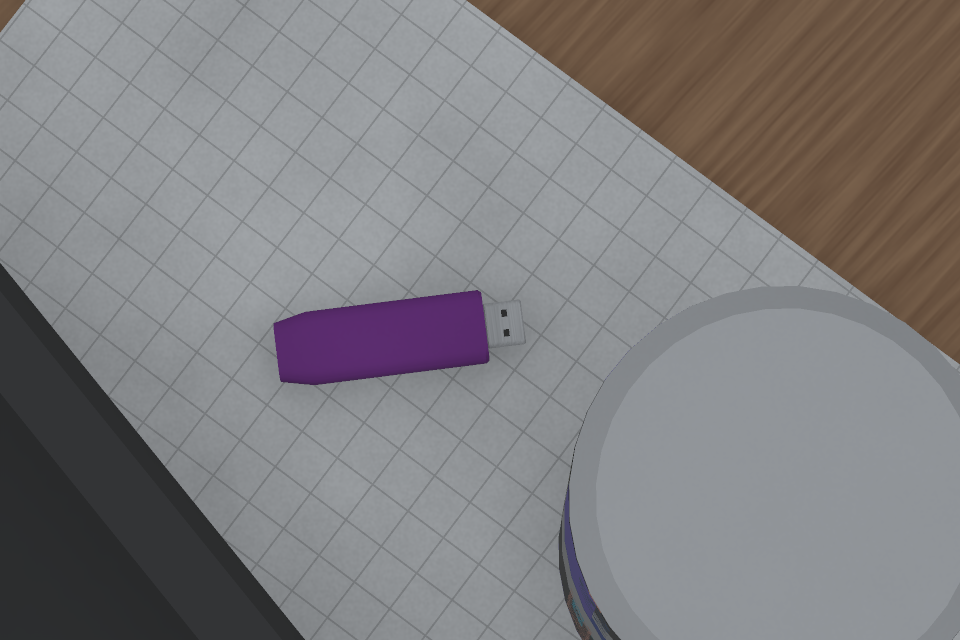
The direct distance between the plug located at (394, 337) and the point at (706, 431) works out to 12.8 centimetres.
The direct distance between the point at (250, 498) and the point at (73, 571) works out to 3.5 centimetres.
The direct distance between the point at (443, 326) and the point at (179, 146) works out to 6.0 centimetres.
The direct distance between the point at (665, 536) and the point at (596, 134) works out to 14.8 centimetres.
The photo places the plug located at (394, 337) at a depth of 71.0 centimetres.
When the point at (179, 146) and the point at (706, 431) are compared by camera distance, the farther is the point at (179, 146).
